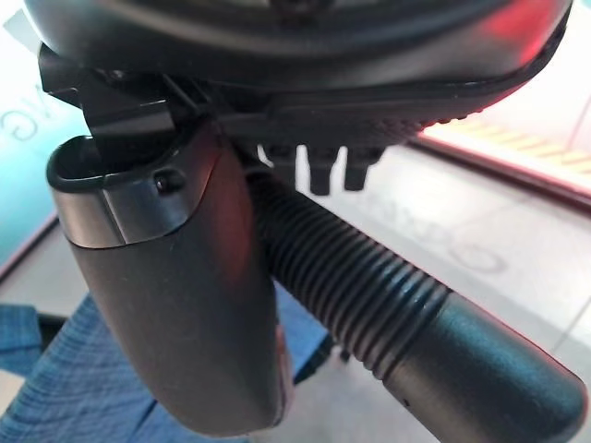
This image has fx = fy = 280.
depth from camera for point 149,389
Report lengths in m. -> 0.075m
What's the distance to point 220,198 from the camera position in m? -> 0.066m
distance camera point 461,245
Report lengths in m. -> 0.714m
